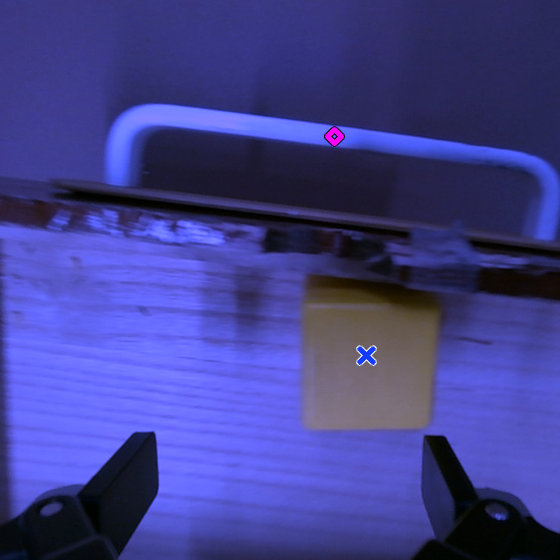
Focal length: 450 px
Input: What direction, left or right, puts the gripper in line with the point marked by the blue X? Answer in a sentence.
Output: Aligning the TCP with the point marked by the blue X requires a shift to the right.
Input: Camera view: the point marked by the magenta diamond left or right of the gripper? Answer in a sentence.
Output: In the photo, the point marked by the magenta diamond is found to the right of the gripper.
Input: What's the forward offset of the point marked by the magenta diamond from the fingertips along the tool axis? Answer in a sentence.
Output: For the fingertips to be even with the point marked by the magenta diamond, the arm must advance 0.7 cm.
